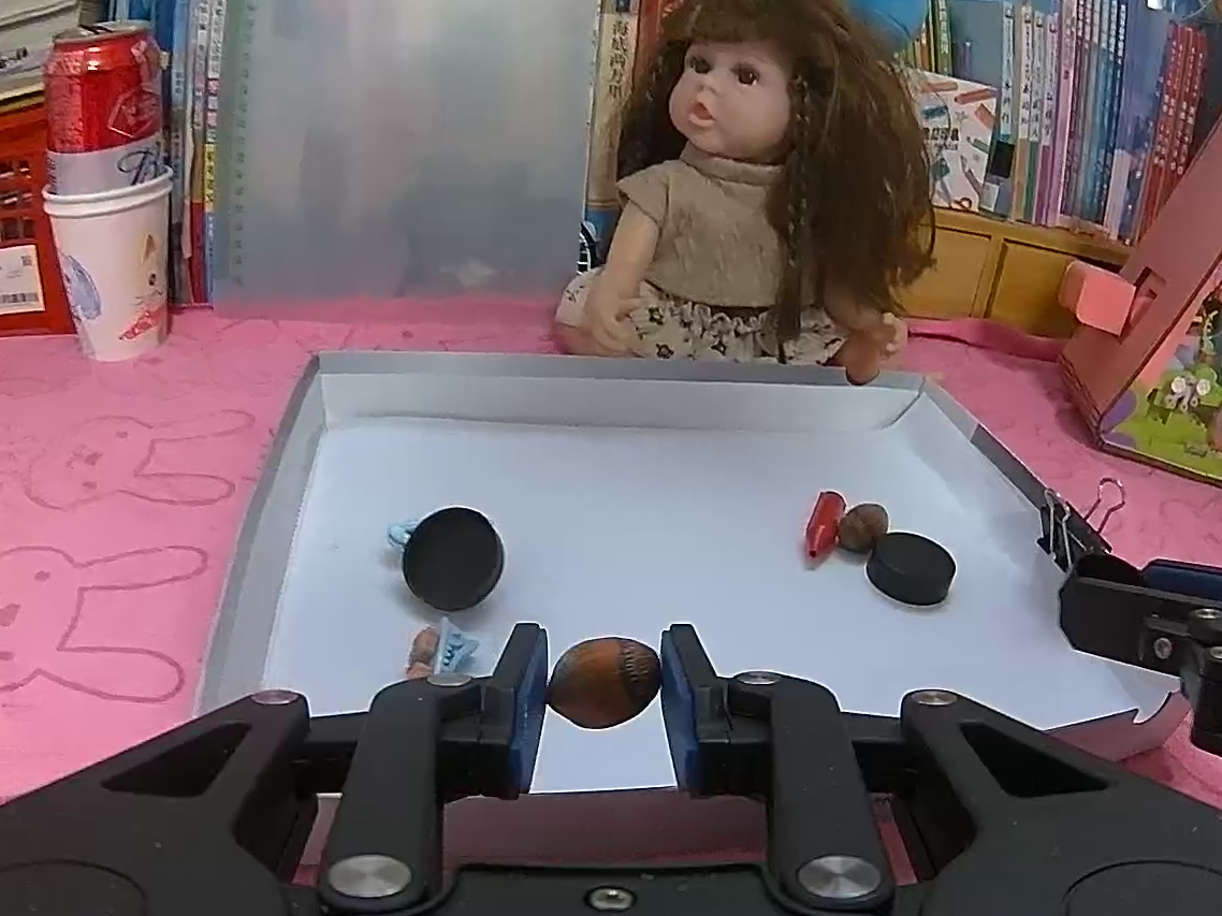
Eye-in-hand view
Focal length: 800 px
Does nudging the toy house at <1177, 366> toward the left edge of the picture mean closing in on the black cap at <454, 555> sideways? Answer: yes
Would shoving the toy house at <1177, 366> rightward bring it closer to the middle of the picture? Answer: no
A scanner reads this picture one horizontal line at a time, beginning with the top line. Which of the black cap at <454, 555> or the toy house at <1177, 366> does it reach first? Answer: the toy house
If this photo were mirrored by mistake, on which side of the black cap at <454, 555> would the can at <103, 71> appear, right or left? Answer: right
If someone wrongly assumed the black cap at <454, 555> and the toy house at <1177, 366> were equally far from the camera, would they overestimate or underestimate how big the toy house at <1177, 366> is compared with the black cap at <454, 555>? Answer: underestimate
A laser rangefinder at the camera fires one pulse that strikes both the toy house at <1177, 366> and the black cap at <454, 555>. Does the reflection off the toy house at <1177, 366> come back earlier? Answer: no
